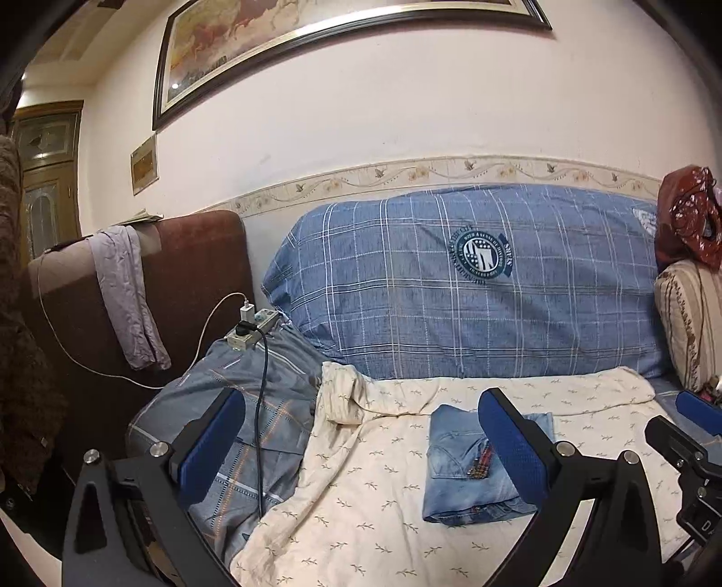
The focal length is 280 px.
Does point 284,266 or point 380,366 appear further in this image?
point 284,266

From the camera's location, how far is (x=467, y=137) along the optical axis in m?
0.734

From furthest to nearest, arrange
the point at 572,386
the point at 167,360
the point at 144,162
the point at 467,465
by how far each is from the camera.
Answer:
the point at 144,162 → the point at 167,360 → the point at 572,386 → the point at 467,465

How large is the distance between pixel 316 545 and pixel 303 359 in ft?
1.420

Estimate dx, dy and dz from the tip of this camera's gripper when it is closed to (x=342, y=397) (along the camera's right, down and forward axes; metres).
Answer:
(-0.034, 0.138, 0.403)

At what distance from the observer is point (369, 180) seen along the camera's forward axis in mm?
869

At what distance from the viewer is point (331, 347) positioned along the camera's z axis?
2.249 ft

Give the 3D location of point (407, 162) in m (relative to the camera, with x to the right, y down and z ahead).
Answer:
(0.156, -0.491, 0.816)

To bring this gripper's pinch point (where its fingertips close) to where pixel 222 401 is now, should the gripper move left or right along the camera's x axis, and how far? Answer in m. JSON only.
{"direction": "left", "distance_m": 0.056}

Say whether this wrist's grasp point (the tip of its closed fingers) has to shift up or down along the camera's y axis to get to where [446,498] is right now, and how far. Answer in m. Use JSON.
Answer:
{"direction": "down", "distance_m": 0.216}

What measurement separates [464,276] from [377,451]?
42.5 centimetres

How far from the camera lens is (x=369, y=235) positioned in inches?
26.92

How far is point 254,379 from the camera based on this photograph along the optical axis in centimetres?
53.5

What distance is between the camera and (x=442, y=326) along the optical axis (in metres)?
0.627

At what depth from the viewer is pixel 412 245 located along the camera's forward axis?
2.133 ft

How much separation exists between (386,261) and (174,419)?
57.8cm

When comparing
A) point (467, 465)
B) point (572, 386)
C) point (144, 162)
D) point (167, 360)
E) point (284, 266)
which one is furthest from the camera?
point (144, 162)

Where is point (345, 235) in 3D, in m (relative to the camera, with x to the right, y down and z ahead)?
(-0.038, -0.196, 0.703)

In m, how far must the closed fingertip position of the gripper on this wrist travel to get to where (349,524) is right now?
0.348

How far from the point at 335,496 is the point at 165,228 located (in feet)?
2.737

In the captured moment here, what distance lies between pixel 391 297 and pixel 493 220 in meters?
0.321

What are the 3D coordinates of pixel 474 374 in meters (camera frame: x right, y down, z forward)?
(0.271, 0.150, 0.605)

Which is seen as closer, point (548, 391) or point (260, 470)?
point (260, 470)

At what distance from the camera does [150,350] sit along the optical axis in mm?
568

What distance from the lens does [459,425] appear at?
1.405 feet

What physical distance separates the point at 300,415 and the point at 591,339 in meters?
0.699

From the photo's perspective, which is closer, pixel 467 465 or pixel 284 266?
pixel 467 465
